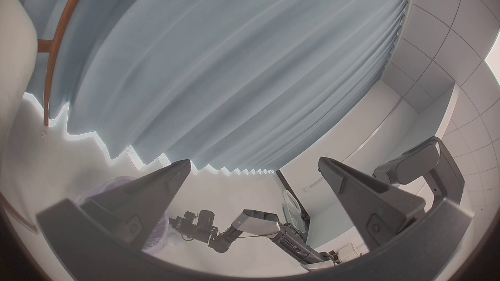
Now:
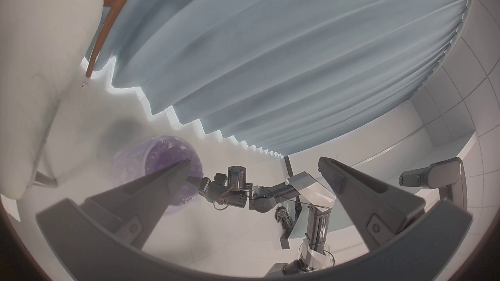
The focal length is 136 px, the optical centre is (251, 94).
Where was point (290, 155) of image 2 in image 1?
[281, 168]
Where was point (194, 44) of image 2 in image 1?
[131, 76]
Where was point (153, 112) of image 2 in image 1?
[112, 156]
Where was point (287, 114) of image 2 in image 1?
[256, 129]
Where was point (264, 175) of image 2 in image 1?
[260, 197]
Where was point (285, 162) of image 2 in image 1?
[278, 177]
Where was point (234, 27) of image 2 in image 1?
[163, 50]
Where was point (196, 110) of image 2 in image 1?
[155, 146]
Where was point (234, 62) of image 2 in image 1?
[169, 85]
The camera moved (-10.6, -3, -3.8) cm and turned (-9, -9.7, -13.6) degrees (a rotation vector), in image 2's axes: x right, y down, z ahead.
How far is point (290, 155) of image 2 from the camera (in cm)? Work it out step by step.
Same point in image 1: (281, 168)
Lens distortion: too large to triangulate
Depth by eye ≈ 250.1 cm
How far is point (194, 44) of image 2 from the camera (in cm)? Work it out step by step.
Same point in image 1: (131, 76)
Lens distortion: too large to triangulate
Depth by eye ≈ 43.8 cm
